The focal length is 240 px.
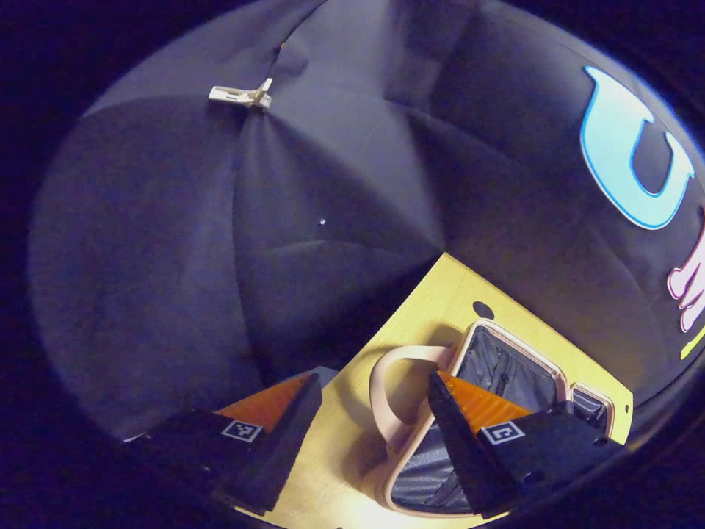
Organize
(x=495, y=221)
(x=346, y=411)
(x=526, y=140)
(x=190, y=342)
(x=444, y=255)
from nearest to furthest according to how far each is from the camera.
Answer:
(x=346, y=411) < (x=526, y=140) < (x=190, y=342) < (x=495, y=221) < (x=444, y=255)

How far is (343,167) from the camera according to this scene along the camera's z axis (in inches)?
14.50

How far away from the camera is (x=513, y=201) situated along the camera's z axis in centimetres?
34.1

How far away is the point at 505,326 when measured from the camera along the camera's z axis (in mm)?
392

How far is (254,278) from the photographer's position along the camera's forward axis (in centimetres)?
40.2

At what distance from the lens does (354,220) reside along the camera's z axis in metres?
0.45

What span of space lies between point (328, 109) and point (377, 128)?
95 mm

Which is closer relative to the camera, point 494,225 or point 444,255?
point 494,225

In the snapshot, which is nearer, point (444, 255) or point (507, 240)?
point (507, 240)

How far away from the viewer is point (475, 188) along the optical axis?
376 mm

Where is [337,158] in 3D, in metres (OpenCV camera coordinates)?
(-0.029, -0.199, 0.353)

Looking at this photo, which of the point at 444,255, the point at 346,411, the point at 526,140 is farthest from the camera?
the point at 444,255

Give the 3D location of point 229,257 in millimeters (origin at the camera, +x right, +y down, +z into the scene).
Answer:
(-200, -14, 345)

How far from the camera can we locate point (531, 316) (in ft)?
1.48

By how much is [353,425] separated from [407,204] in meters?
0.43

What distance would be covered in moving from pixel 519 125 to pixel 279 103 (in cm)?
36.9

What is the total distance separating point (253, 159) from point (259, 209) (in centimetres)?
9.3

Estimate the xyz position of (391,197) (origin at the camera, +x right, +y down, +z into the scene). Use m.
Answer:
(0.072, -0.148, 0.431)

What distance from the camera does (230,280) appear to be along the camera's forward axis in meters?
0.36

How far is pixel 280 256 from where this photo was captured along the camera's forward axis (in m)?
0.42

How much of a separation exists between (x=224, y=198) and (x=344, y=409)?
34.4 cm

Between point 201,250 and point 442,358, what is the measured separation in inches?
14.58

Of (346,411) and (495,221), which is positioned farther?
(495,221)
